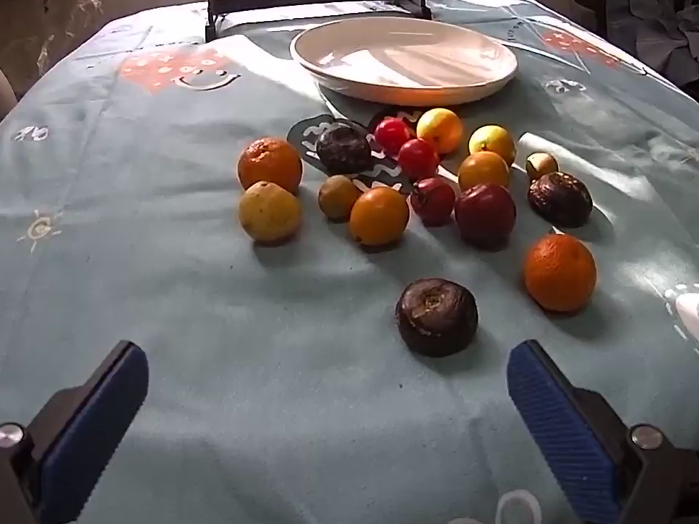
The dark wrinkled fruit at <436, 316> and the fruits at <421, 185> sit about 10 cm from each other.
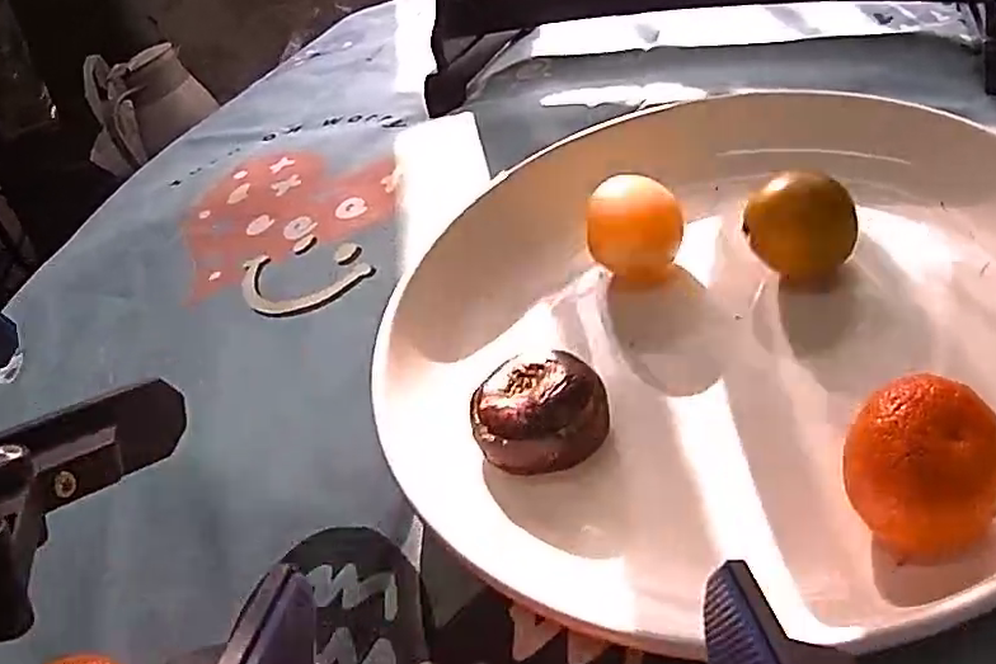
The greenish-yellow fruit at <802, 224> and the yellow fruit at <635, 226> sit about 6 cm from each other.
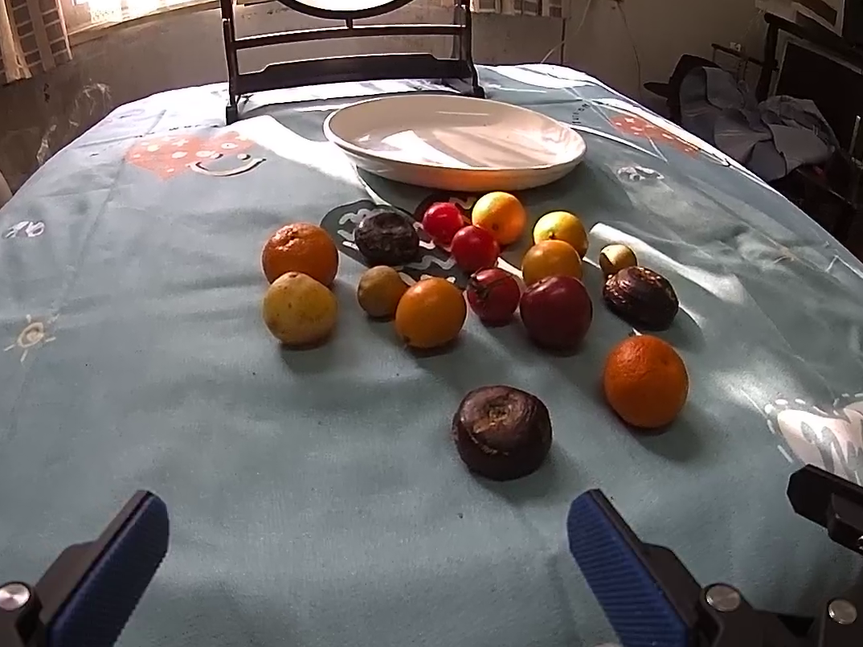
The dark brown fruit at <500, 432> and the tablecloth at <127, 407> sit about 18 cm from each other.
